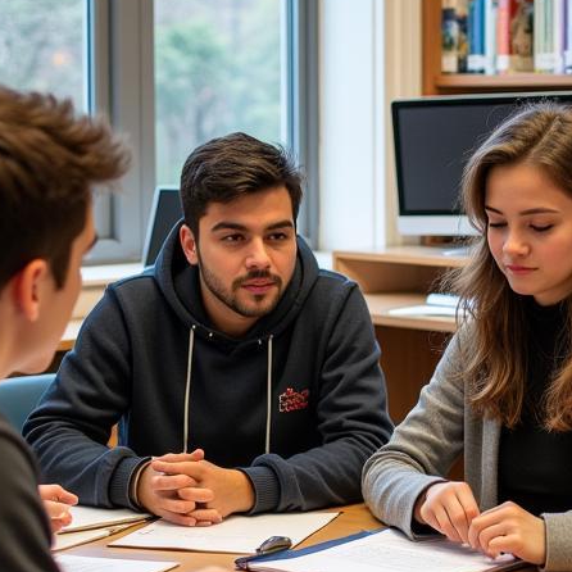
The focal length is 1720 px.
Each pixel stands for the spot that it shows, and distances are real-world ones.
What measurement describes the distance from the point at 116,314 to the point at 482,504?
67cm

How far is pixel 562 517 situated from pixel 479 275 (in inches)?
18.5

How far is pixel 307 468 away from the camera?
2.35 meters

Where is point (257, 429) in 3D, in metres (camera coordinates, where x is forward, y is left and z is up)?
(2.58, 0.04, -0.22)

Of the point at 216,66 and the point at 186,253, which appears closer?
the point at 186,253

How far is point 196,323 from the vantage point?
260cm

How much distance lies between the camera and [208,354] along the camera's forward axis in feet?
8.57

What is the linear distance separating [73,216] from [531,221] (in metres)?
1.00

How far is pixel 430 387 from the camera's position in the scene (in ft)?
7.86

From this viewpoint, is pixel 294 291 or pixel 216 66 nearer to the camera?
pixel 294 291

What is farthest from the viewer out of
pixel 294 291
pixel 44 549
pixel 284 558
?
pixel 294 291

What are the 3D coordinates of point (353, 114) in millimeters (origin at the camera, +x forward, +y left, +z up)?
(5140, -202, 512)

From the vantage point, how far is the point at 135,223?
489 cm

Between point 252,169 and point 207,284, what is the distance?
0.21 m

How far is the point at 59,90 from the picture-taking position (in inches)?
183

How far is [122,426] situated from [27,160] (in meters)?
1.49

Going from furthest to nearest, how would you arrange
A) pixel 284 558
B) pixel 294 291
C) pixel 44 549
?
pixel 294 291 > pixel 284 558 > pixel 44 549

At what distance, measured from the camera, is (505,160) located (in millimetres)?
2250

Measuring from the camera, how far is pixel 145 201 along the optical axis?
4909 millimetres

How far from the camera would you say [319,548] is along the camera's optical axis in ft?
6.83

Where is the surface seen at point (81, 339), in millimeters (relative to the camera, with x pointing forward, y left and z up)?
(2600, 308, -81)

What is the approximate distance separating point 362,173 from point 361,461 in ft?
9.10

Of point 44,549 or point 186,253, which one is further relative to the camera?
point 186,253
